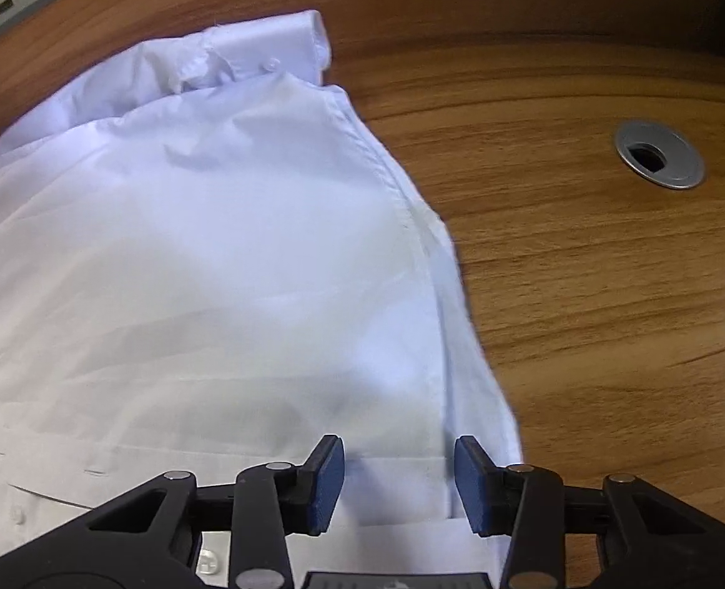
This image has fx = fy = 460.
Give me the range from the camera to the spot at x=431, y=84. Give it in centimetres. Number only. 29.2
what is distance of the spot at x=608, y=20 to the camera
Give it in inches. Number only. 11.8
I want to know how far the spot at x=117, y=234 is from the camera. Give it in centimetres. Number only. 25.4
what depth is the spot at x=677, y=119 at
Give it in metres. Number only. 0.247
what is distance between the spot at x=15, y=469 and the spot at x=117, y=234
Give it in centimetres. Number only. 14.7
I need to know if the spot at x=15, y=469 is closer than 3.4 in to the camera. no
